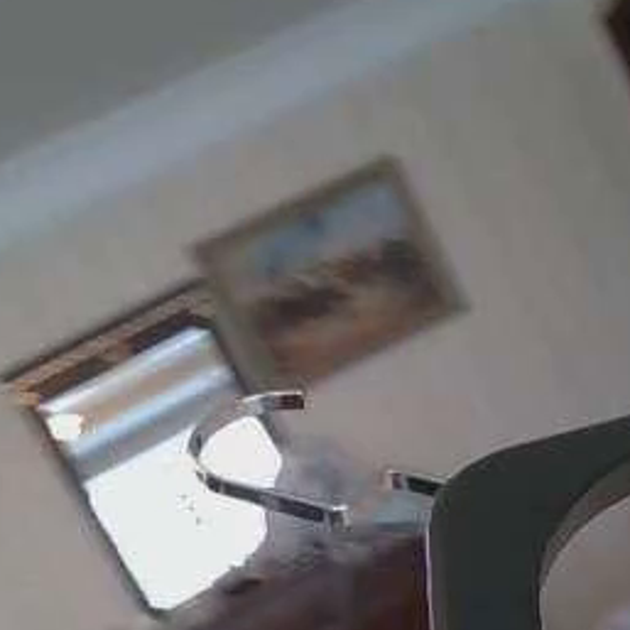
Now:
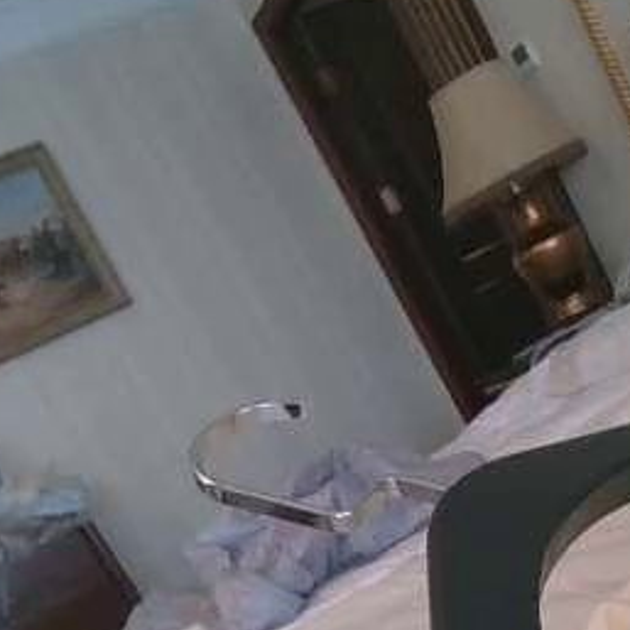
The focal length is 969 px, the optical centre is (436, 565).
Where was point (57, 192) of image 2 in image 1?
[405, 203]
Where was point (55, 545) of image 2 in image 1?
[391, 554]
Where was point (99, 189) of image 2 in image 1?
[442, 197]
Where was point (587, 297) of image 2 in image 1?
out of view
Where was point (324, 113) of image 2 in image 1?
out of view
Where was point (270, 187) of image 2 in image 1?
[608, 186]
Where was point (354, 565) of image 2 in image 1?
out of view
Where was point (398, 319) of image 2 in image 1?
out of view
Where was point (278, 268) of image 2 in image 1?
[610, 269]
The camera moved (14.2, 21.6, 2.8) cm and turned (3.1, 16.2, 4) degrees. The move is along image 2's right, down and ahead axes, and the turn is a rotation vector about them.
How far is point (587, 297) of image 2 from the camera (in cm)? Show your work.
Match in image 1: out of view, so can't triangulate
Estimated depth ≈ 269.5 cm
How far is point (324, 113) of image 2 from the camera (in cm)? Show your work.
Match in image 1: out of view, so can't triangulate
Estimated depth ≈ 362.0 cm
